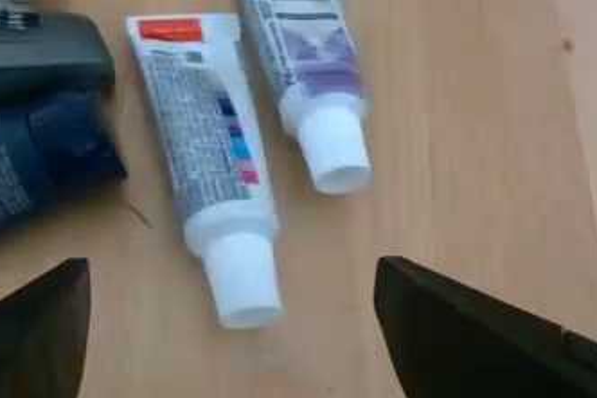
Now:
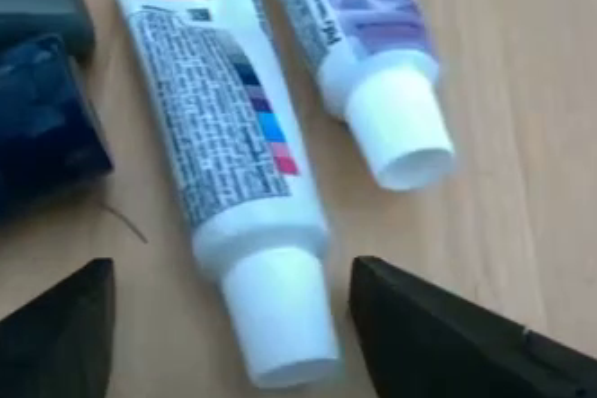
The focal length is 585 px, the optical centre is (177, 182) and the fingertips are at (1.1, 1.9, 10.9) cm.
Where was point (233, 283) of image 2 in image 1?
[209, 258]
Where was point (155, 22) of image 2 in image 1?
[160, 65]
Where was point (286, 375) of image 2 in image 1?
[243, 319]
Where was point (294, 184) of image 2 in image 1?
[254, 190]
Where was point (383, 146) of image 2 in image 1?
[320, 163]
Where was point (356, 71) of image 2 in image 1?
[304, 107]
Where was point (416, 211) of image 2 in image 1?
[348, 208]
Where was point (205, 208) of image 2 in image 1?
[193, 205]
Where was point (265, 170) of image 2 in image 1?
[234, 180]
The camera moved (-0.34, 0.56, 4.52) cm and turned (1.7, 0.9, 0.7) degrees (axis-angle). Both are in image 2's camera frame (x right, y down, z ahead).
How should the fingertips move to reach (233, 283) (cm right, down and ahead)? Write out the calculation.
Same point in image 1: (209, 258)
Lens distortion: small
With the camera's turn undone = (209, 258) rotated by (-1.7, -0.9, -0.7) degrees = (201, 275)
Shift in x = 201 − 233 = -32 px
Pixels from centre = 201 − 177 = 24 px
Depth = (focal length × move right − pixels from centre × move ahead) / shift = (585 × (-0.34) − 24 × 4.52) / (-32) = (-198.9 − 108.48) / (-32) = -307.38 / (-32) = 9.6 cm
Right of the camera = (x − centre x) × depth / focal length = (233 − 177) × 9.6 / 585 = 0.9 cm
Down from the camera = (y − centre y) × depth / focal length = (283 − 182) × 9.6 / 585 = 1.7 cm
Offset = (right, down, depth) − fingertips = (0.9, 1.7, 9.6) − (1.1, 1.9, 10.9) = (-0.2, -0.2, -1.3) cm
Between the fingers? yes
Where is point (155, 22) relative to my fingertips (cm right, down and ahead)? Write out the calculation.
Same point in image 1: (160, 65)
Lens distortion: small
With the camera's turn undone = (160, 65) rotated by (-1.7, -0.9, -0.7) degrees = (150, 83)
Shift in y = 83 − 22 = 61 px
Pixels from centre = 83 − 182 = -99 px
Depth = (focal length × move down − pixels from centre × move ahead) / shift = (585 × 0.56 − (-99) × 4.52) / 61 = (327.6 − (-447.48)) / 61 = 775.08 / 61 = 12.7 cm
Right of the camera = (x − centre x) × depth / focal length = (155 − 177) × 12.7 / 585 = -0.5 cm
Down from the camera = (y − centre y) × depth / focal length = (22 − 182) × 12.7 / 585 = -3.5 cm
Offset = (right, down, depth) − fingertips = (-0.5, -3.5, 12.7) − (1.1, 1.9, 10.9) = (-1.6, -5.4, 1.8) cm
Between the fingers? no
